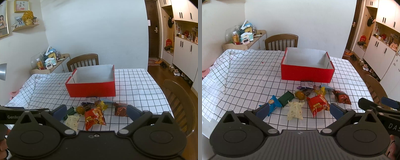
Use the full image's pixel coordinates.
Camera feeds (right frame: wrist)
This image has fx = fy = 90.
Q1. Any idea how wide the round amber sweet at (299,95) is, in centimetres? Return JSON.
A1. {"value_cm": 3.6}

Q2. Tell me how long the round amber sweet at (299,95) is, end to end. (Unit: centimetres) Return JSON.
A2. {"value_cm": 5.3}

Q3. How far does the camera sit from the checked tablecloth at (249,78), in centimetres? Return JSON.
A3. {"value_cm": 50.3}

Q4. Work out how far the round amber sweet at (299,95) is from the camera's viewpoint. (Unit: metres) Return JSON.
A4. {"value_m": 0.417}

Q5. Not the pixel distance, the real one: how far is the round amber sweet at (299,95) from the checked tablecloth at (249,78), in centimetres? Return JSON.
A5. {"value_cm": 32.9}

